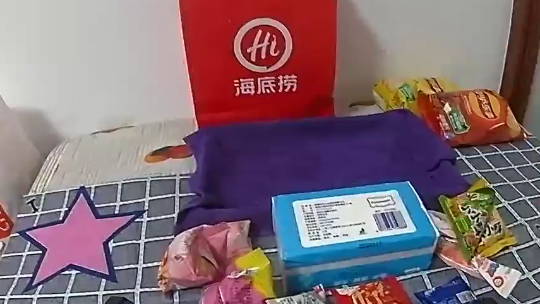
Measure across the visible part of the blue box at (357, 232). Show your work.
Real span ≈ 15.5 cm
Edges: (277, 245), (431, 222)
Apparent span = √((431 − 277)² + (245 − 222)²) = 156 px
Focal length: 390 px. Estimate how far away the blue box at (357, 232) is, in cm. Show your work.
Depth = focal length × real span / apparent span = 390 × 15.5 / 156 = 38.8 cm
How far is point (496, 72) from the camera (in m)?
0.800
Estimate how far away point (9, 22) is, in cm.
49.1
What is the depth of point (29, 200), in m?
0.474
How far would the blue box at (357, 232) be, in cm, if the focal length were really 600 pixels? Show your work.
Depth = focal length × real span / apparent span = 600 × 15.5 / 156 = 59.6 cm
